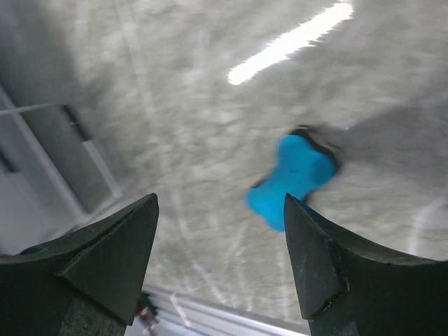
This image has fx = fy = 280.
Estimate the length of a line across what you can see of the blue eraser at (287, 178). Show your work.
True size ~ 6.8 cm
Endpoints: (256, 213), (323, 139)
Size in pixels = sqrt((323 - 256)**2 + (213 - 139)**2) = 100 px
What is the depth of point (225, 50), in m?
0.178
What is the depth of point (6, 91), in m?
0.503
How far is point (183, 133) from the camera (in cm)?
24.2
